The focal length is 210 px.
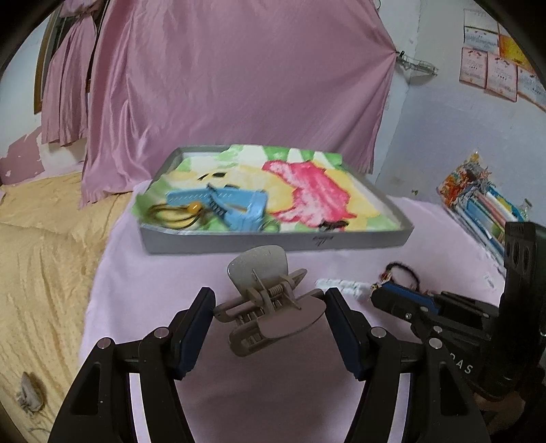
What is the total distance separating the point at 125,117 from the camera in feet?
2.013

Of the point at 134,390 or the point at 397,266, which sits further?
the point at 397,266

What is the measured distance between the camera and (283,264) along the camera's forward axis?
0.114 meters

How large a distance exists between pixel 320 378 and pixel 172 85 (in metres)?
1.039

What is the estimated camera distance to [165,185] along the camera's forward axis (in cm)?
26.2

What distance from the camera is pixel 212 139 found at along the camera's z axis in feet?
2.870

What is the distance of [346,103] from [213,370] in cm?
122.7

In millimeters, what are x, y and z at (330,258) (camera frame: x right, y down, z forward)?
(68, 23, 228)

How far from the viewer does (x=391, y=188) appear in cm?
130.2

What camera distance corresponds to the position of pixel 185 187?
28.6 cm

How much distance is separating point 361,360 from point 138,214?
0.643 feet

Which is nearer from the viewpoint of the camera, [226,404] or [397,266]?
[226,404]

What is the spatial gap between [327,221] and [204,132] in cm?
82.3

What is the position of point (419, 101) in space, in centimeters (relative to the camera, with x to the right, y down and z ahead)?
(98.2, -89.5, 89.1)

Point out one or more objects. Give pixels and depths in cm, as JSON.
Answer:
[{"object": "pink table", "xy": [143, 290], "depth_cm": 15.5}]

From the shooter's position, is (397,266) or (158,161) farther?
(158,161)

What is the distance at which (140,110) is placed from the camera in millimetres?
648

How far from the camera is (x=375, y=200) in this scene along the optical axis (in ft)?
1.113
